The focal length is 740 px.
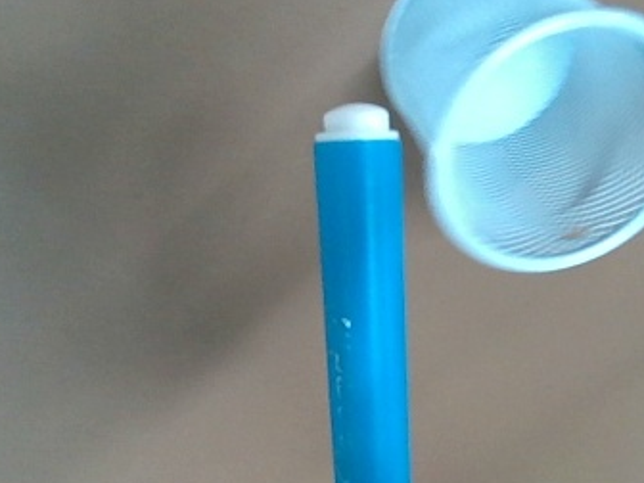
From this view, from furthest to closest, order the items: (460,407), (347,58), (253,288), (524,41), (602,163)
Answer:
(460,407), (253,288), (347,58), (602,163), (524,41)

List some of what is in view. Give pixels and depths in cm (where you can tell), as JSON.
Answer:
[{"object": "slim bright blue marker", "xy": [363, 386], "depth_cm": 13.5}, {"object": "light blue translucent mesh cup", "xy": [545, 108]}]

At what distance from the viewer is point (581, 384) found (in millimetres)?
425

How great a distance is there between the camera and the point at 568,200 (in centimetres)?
27.8

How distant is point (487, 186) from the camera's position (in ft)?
0.976

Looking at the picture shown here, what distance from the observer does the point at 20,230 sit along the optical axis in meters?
0.334

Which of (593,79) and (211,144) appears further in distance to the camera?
(211,144)

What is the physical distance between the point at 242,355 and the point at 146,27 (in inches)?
6.41

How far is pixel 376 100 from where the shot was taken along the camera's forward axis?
0.321 metres

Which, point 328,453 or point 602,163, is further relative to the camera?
point 328,453

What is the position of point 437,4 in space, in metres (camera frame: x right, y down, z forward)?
(0.043, -0.086, 0.278)

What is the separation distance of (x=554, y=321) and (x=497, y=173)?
0.127m

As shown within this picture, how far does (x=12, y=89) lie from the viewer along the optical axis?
0.304m

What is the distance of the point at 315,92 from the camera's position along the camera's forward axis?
31.6 cm

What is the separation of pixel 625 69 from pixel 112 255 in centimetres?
22.8

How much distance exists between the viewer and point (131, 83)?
1.009 ft

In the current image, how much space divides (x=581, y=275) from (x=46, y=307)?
0.264 meters

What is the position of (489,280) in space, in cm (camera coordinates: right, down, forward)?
(8.7, 2.0, 37.7)
